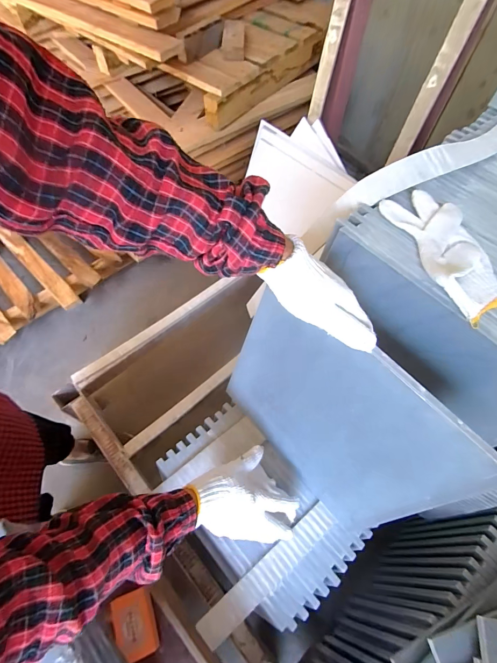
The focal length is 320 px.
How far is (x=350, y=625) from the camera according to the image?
610 millimetres

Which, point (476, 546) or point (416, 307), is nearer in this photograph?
point (416, 307)

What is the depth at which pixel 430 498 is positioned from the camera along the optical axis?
336 millimetres

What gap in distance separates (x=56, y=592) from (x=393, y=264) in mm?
440

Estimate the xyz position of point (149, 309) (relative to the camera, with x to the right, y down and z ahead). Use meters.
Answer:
(-0.385, -0.080, 1.255)

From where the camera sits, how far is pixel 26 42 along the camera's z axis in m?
0.19

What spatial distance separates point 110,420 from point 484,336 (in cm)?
101.1

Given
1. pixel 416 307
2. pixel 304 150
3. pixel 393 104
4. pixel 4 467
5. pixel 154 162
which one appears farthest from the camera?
pixel 393 104

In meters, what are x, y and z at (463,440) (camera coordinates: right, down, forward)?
(0.197, 0.100, 0.284)

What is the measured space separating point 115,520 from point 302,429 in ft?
0.86

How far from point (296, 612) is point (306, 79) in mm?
1388

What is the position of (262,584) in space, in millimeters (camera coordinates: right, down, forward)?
(22, 372, 456)

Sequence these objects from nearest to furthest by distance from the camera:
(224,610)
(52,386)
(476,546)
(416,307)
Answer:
1. (416,307)
2. (224,610)
3. (476,546)
4. (52,386)

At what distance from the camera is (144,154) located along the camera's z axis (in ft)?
0.74

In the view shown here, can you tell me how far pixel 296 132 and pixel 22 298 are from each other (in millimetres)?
1050

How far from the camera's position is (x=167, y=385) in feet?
3.63

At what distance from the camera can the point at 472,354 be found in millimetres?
346

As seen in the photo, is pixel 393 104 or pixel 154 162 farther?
pixel 393 104

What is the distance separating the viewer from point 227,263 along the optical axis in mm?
266

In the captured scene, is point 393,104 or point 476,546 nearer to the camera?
point 476,546

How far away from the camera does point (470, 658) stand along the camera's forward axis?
1.256ft

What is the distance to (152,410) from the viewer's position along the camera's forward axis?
1.06m

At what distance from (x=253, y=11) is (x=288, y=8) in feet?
0.42
